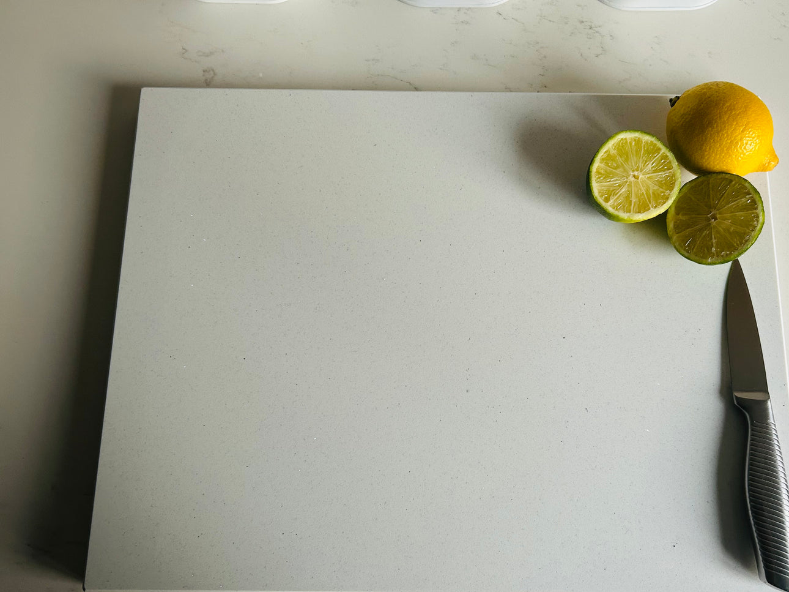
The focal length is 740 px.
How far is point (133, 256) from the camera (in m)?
0.46
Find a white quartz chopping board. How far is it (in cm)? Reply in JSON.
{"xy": [414, 359], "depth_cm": 44.8}
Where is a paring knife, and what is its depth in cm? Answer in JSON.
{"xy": [760, 443], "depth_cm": 42.5}
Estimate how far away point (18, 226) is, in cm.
48.5
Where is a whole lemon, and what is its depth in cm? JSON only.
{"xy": [721, 130], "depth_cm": 42.6}
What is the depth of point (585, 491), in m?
0.43
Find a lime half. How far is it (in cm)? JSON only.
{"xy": [715, 218], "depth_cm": 43.0}
